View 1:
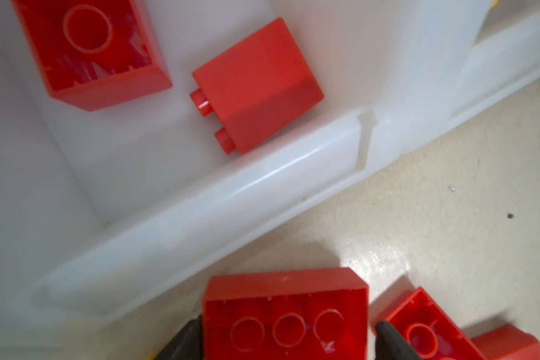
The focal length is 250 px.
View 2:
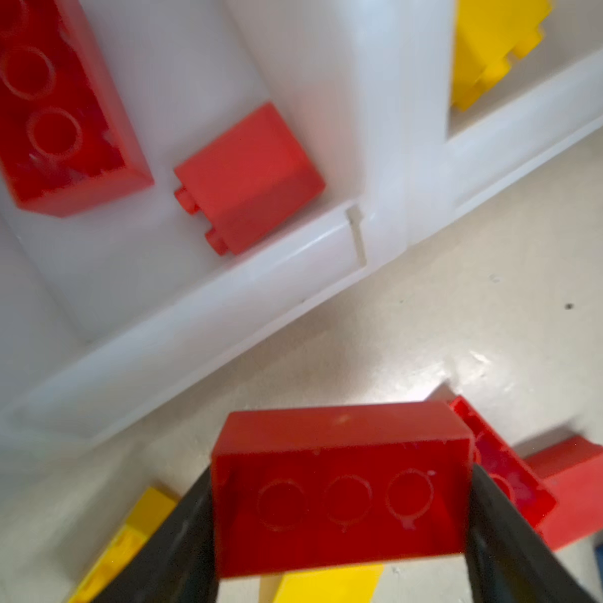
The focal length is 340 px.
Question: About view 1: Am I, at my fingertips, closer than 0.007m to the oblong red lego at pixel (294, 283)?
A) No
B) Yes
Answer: A) No

